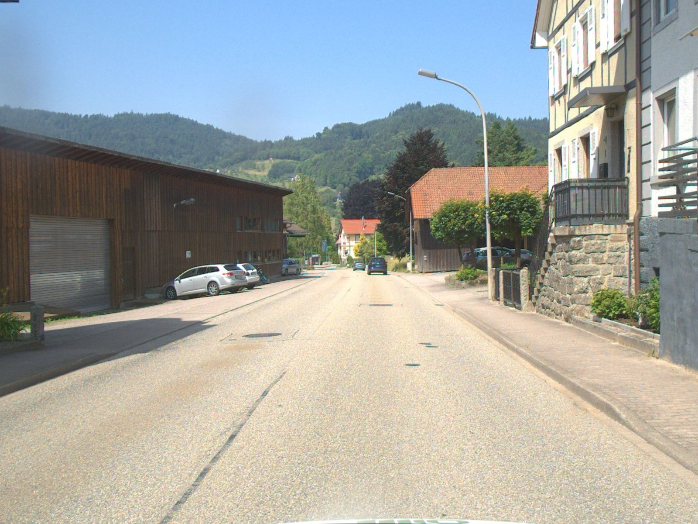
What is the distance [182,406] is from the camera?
767 cm

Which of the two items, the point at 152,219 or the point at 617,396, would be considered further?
the point at 152,219

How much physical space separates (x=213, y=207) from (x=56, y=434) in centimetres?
4088

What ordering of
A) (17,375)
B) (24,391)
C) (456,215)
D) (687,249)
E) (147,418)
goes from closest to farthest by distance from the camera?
(147,418)
(687,249)
(24,391)
(17,375)
(456,215)

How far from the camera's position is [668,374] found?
27.9 feet

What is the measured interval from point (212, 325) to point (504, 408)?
38.8 ft

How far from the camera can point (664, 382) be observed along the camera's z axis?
7.93 metres

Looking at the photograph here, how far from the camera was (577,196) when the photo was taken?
1446cm

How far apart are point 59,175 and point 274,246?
93.0ft

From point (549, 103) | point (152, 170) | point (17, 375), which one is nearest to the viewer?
point (17, 375)

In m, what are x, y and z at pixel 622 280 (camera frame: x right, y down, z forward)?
(5.71, 0.38, 14.48)

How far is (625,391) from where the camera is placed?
297 inches

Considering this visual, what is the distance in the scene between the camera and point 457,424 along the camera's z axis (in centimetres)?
657

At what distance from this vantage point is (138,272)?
3748cm

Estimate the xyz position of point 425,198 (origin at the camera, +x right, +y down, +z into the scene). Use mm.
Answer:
(6652, -5293, 61042)

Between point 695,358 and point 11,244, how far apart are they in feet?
86.7

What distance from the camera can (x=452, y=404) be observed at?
7528 mm

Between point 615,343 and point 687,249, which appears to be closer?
point 687,249

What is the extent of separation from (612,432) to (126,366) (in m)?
7.66

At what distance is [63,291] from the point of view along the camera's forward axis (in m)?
32.0

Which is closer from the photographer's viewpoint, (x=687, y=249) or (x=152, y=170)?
(x=687, y=249)

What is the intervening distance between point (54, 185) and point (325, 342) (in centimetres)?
2213

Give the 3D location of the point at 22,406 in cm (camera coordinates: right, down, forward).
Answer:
(-377, 159, 832)
